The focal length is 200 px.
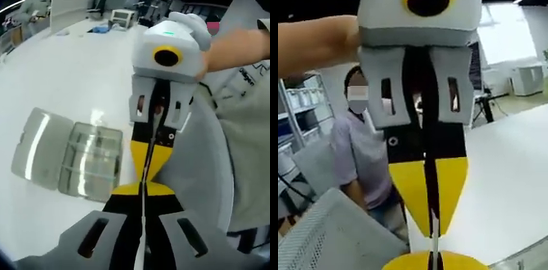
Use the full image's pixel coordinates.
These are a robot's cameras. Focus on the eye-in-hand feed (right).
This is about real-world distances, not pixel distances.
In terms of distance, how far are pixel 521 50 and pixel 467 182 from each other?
16.425 ft

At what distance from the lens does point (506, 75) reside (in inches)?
172.58

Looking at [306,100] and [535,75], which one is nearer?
[306,100]

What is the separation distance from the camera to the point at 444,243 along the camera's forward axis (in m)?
0.30

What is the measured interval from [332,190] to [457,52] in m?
0.25

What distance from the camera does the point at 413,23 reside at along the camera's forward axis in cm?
11.2

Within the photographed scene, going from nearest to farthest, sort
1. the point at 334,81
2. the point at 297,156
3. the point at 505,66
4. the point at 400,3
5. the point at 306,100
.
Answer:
the point at 400,3
the point at 297,156
the point at 306,100
the point at 334,81
the point at 505,66

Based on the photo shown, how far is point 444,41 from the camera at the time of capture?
0.13m

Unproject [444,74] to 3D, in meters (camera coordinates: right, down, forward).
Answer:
(0.021, -0.041, 0.133)

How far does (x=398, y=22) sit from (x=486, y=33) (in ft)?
16.42

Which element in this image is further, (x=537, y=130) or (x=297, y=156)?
(x=297, y=156)

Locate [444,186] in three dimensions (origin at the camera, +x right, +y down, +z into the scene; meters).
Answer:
(0.018, 0.030, 0.114)

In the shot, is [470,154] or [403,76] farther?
[470,154]

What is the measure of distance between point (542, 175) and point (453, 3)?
39.5 cm

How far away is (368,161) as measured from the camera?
37.49 inches

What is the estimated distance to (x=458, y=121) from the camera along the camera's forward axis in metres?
0.13

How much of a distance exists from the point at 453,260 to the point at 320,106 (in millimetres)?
3644

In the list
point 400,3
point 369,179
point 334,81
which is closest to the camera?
point 400,3

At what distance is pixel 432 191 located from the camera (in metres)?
0.12

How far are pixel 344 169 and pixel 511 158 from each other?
71.6cm

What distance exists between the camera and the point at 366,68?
0.429ft

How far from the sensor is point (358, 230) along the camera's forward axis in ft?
0.87

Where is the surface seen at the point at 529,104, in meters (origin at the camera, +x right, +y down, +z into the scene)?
(2.202, -0.644, 3.429)
